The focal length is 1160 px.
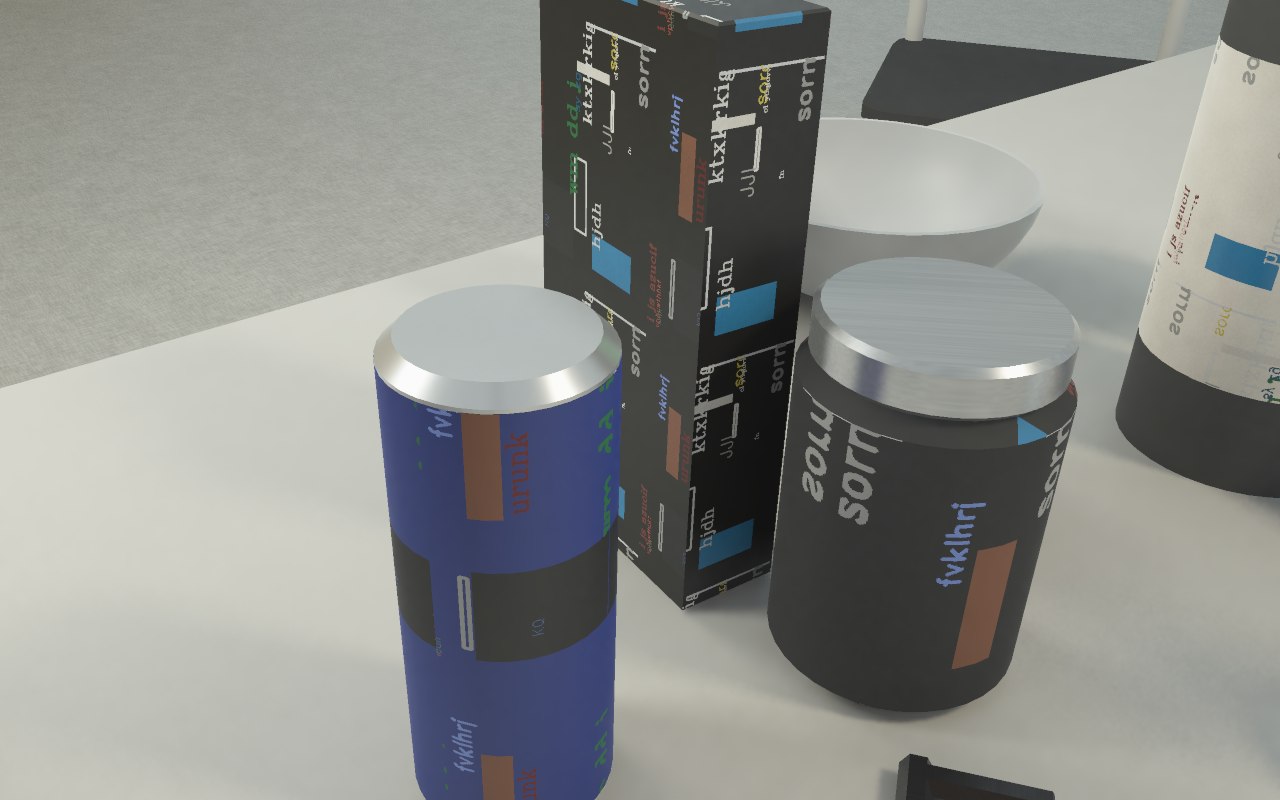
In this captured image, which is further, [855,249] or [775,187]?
[855,249]

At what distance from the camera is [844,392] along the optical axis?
299 millimetres

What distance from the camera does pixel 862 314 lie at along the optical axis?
0.302m

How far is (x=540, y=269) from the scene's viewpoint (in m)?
0.596

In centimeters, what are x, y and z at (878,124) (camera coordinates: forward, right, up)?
(63.8, 13.1, 15.1)

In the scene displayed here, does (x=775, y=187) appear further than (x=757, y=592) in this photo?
No

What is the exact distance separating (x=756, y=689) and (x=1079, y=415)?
0.721 feet

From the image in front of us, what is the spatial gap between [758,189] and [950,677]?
145mm

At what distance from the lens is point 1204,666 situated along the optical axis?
35.9 centimetres

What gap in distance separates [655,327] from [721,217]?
0.046 metres

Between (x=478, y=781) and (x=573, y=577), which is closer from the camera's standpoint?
(x=573, y=577)

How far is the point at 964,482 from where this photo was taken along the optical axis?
0.290 m

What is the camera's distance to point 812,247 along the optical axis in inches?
20.28

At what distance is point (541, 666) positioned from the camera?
26.5 cm

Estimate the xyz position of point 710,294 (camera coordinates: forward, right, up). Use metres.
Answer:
(0.318, 0.019, 0.029)

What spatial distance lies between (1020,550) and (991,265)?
0.838 ft

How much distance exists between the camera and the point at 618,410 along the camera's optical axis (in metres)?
0.253
